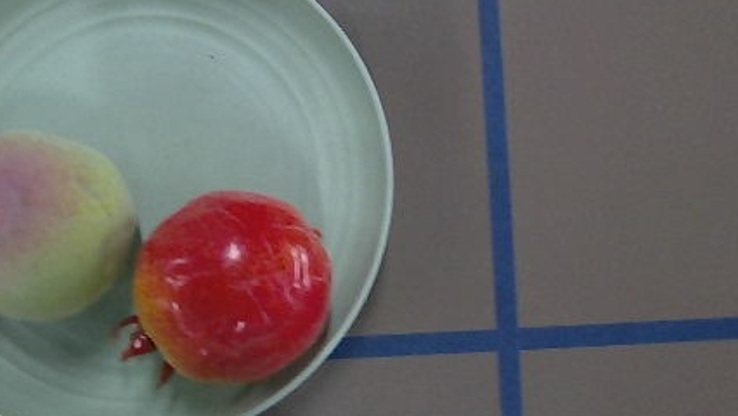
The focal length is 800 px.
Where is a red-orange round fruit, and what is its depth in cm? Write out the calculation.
Pixel: (234, 273)
Edges: (136, 278), (329, 296)
Size in the image = √((329 − 136)² + (296 − 278)²) = 194 px
True size ≈ 7.6 cm
Depth = focal length × true size ÷ size in the image = 800 × 7.6 ÷ 194 = 31.3 cm
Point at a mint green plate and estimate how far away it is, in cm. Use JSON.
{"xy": [161, 51], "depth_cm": 38.0}
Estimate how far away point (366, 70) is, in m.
0.35
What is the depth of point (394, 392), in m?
0.37
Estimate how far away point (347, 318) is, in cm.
34.0
